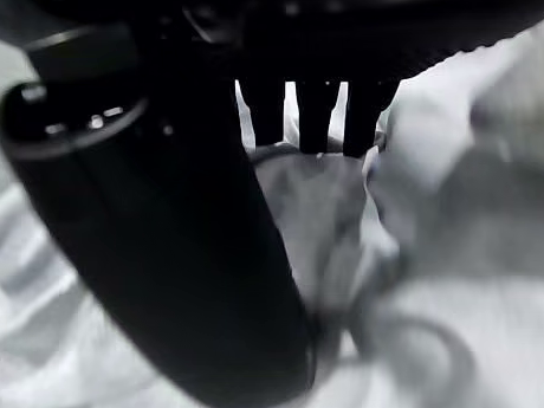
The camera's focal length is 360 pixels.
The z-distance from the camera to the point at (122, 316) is 8.2 cm.
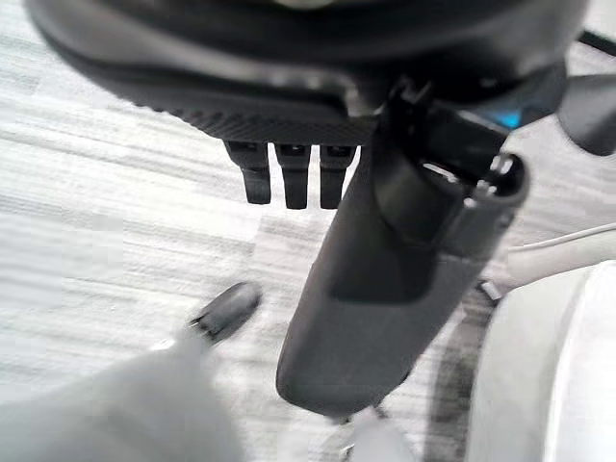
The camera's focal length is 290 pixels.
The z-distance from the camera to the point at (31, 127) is 52.1 cm.
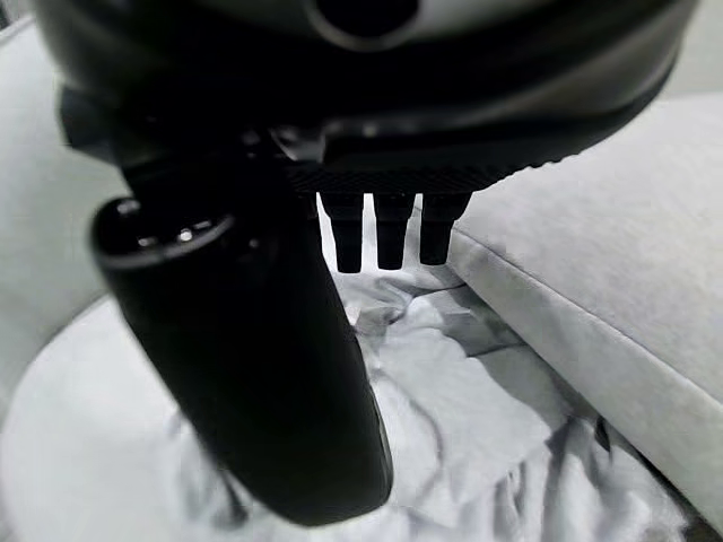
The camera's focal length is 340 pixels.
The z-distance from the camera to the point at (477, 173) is 6.9 cm.
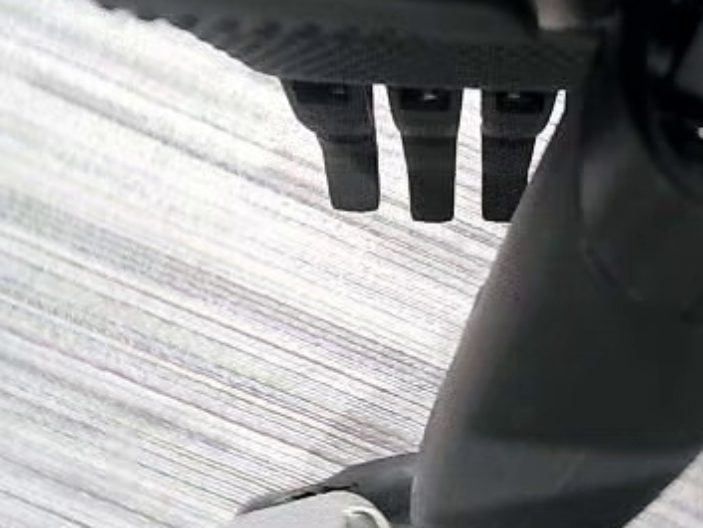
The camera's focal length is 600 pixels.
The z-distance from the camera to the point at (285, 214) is 59.1 cm.
